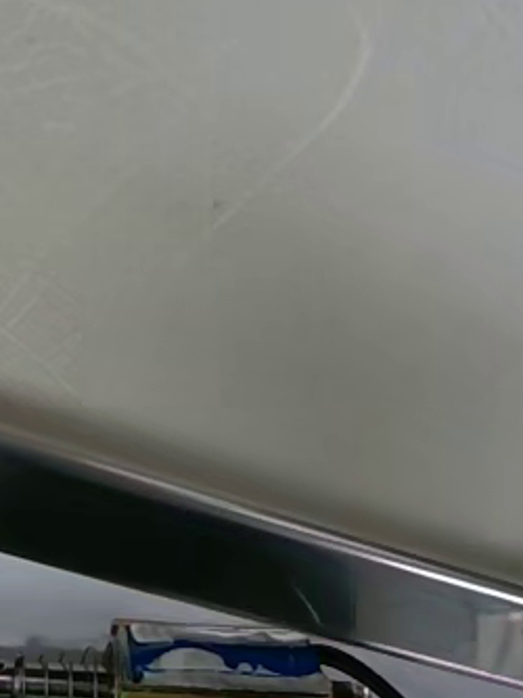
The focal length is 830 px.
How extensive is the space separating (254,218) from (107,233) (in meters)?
0.02

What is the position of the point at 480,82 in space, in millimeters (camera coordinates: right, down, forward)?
(29, -36, 117)

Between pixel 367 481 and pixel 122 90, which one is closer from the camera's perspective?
pixel 122 90

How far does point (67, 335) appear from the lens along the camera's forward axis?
109mm

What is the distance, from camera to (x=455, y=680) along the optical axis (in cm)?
13.7

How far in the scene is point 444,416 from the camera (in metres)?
0.13

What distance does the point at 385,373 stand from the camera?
0.403ft

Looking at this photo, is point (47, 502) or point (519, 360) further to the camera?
point (519, 360)

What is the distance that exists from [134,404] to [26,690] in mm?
44

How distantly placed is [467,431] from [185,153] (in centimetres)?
6.0

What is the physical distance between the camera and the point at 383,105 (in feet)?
0.38

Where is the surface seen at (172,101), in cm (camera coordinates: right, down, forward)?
(-1.2, -3.2, 10.7)

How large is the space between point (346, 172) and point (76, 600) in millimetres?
71

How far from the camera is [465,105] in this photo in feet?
0.39

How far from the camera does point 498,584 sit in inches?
4.02

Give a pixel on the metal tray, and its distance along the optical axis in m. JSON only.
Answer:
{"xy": [189, 544], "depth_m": 0.088}

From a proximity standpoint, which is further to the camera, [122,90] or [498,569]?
[498,569]

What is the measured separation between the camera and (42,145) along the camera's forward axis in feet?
0.34
